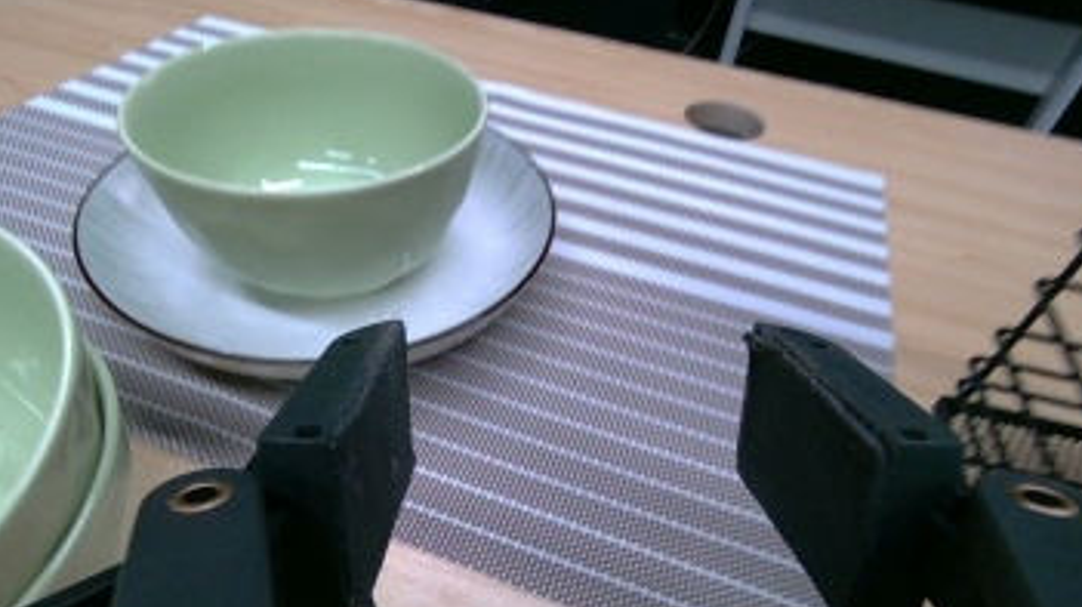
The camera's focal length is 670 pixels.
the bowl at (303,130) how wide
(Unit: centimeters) 10.0 cm.
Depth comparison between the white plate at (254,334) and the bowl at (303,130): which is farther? The bowl.
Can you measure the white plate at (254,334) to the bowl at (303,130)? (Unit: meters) 0.096 m.
